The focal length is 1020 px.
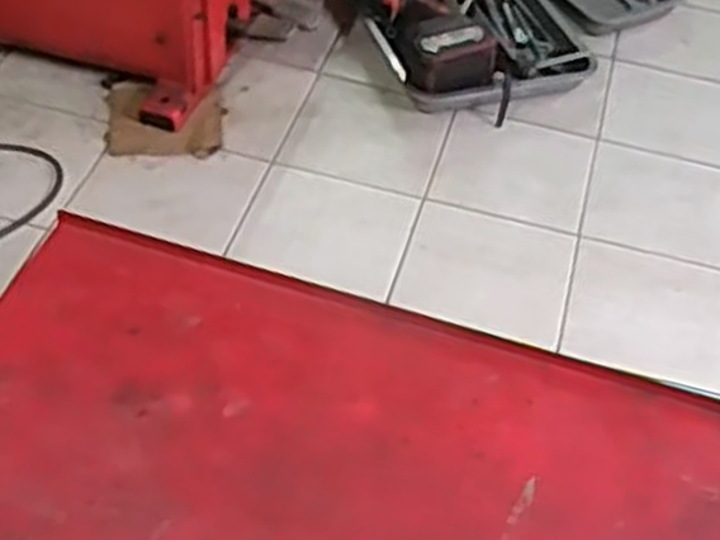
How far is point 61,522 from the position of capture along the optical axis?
74.6 centimetres

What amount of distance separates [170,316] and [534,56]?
75.6cm

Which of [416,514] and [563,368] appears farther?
[563,368]

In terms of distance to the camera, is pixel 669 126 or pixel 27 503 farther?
pixel 669 126

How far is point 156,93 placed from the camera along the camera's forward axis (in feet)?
4.340

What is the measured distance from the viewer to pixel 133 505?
75.7 cm

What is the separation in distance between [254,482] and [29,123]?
2.328 ft

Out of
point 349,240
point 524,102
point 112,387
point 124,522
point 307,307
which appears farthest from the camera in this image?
point 524,102

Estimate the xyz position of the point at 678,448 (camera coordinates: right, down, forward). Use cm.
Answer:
(26.3, 14.7, 81.9)

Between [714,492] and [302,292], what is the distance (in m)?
0.392

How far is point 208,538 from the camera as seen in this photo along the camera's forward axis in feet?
2.435

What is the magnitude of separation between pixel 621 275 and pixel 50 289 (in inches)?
25.66

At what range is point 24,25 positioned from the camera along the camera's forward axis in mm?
1421

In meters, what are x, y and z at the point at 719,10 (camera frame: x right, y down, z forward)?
(0.562, -0.406, 1.567)

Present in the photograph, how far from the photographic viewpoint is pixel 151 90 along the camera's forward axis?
133.1 centimetres

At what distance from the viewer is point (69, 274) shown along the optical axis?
0.901m

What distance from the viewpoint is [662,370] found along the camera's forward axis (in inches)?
42.89

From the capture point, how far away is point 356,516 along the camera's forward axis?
2.492 feet

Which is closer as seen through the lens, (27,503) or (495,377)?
(27,503)

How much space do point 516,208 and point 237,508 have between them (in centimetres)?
62.8

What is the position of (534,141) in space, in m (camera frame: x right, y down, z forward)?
(0.232, -0.171, 1.346)

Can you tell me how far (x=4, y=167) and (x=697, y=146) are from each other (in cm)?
88.2

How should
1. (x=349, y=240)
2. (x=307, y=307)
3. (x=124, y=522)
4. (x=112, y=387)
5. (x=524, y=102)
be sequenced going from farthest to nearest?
(x=524, y=102) → (x=349, y=240) → (x=307, y=307) → (x=112, y=387) → (x=124, y=522)
